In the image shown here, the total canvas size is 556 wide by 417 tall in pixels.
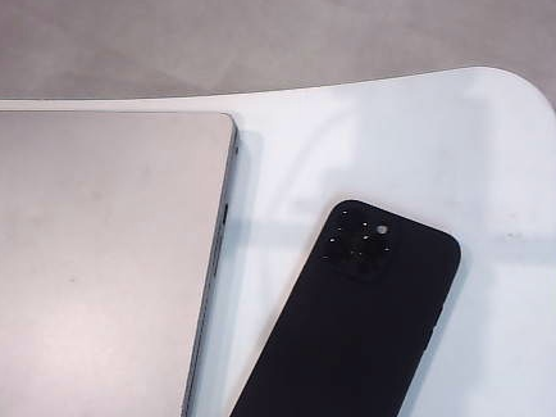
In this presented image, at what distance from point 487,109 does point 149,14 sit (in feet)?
3.915

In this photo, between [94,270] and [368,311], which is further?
[94,270]

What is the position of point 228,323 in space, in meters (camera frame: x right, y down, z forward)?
(-0.029, 0.068, 0.343)

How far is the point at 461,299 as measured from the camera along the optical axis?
0.318 meters

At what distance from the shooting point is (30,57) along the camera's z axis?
143.2 centimetres

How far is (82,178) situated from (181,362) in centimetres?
14.0

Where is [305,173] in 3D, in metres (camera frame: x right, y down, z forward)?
(0.018, -0.022, 0.371)

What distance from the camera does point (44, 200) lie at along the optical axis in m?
0.382

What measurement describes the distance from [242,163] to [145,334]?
0.125m

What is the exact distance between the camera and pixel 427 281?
1.046 feet

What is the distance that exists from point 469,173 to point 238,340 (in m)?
0.169

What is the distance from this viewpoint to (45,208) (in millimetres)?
379

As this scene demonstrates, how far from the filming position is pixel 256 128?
392mm

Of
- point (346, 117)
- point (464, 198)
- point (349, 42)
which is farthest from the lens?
point (349, 42)

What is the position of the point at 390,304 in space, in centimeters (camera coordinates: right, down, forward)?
(6.2, 5.3, 31.8)

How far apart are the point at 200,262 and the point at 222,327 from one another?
1.61 inches

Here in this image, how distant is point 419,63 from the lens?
1.186 m

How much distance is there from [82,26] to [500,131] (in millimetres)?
1294

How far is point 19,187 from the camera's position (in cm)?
39.0

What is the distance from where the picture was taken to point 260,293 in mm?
346

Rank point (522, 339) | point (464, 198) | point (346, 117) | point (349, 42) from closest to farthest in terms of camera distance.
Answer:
1. point (522, 339)
2. point (464, 198)
3. point (346, 117)
4. point (349, 42)

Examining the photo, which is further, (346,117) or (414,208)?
(346,117)

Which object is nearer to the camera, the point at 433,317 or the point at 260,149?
the point at 433,317
